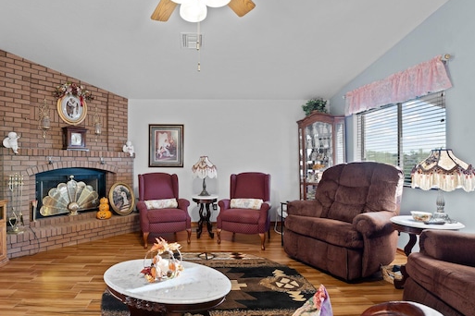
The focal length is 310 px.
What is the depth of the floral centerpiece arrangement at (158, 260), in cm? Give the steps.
Edges: (161, 237), (161, 281)
Real span ≈ 28.9 cm
Apparent span = 281 − 237 = 44 px
Distance = focal length × real span / apparent span = 310 × 28.9 / 44 = 203.6 cm
